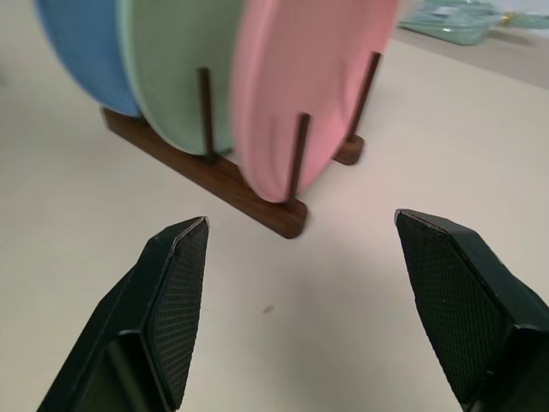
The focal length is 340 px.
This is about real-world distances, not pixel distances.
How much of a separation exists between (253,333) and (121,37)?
0.175 m

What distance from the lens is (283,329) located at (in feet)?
0.625

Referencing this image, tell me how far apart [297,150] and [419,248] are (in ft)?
0.416

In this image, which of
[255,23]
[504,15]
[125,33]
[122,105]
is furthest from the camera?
[504,15]

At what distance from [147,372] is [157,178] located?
0.753 feet

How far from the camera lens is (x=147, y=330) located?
59 mm

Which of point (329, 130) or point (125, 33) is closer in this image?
point (125, 33)

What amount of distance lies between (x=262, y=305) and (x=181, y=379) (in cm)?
13.1

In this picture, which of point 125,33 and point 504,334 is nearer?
point 504,334

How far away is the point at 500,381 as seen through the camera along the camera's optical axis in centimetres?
6.0

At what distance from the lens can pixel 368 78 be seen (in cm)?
26.0

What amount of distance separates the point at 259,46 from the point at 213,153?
0.133 m

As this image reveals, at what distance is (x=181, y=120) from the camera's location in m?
0.235

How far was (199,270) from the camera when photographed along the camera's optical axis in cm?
9.0

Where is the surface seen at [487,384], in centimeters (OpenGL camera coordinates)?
(4.1, -3.3, -6.2)

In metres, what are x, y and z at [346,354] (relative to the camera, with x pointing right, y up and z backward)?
(0.041, -0.079, -0.178)

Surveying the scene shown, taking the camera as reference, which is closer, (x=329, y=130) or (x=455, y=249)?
(x=455, y=249)

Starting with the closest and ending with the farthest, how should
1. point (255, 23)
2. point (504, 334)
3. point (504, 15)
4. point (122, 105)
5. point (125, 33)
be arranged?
point (504, 334) → point (255, 23) → point (125, 33) → point (122, 105) → point (504, 15)

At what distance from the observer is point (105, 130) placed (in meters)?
0.309

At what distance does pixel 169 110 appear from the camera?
8.74 inches

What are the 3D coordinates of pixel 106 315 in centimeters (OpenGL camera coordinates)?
(-2.9, -2.0, -6.1)

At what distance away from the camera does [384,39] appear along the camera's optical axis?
0.268 metres
